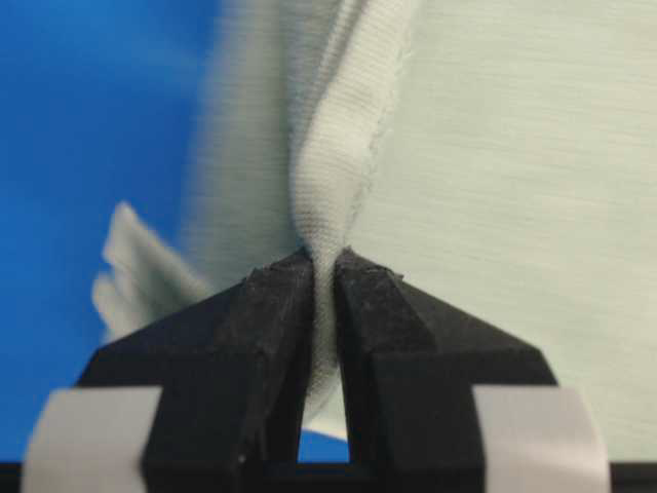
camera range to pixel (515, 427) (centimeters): 8.8
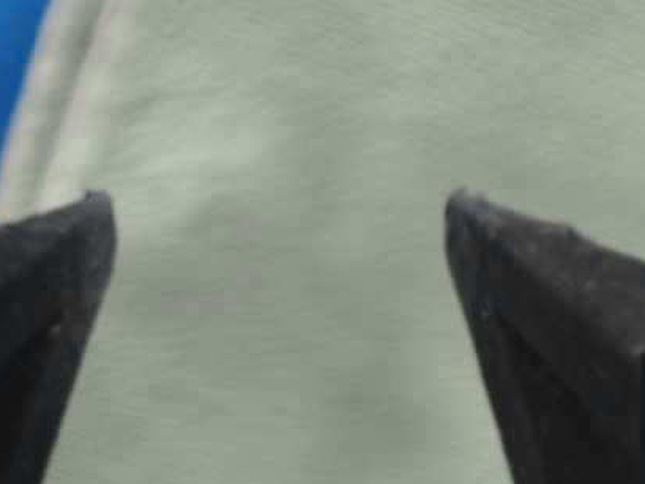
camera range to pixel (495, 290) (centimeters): 14.0
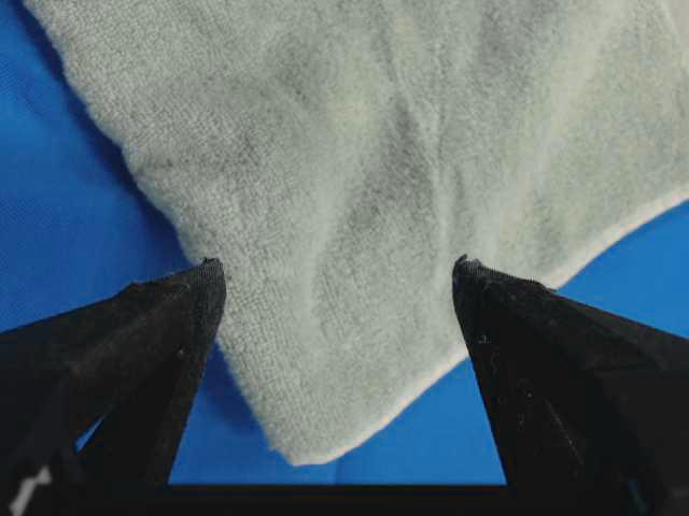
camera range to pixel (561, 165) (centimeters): 34.4
